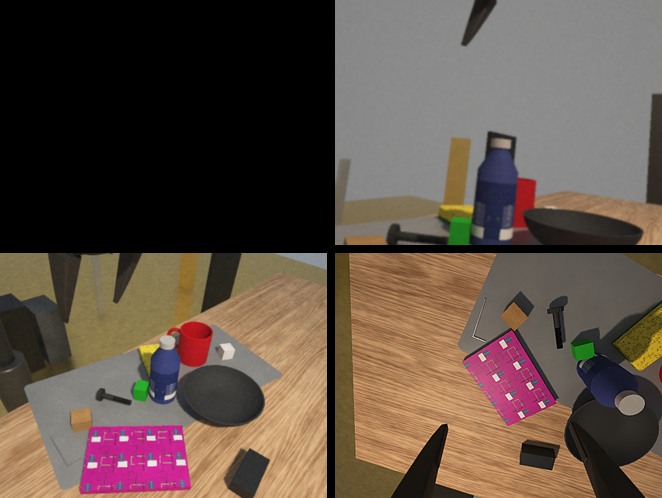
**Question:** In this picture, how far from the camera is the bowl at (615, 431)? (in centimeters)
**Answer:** 42.9 cm.

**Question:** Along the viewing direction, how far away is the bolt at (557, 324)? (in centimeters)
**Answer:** 35.0 cm.

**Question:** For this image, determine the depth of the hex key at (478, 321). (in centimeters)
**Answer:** 38.4 cm.

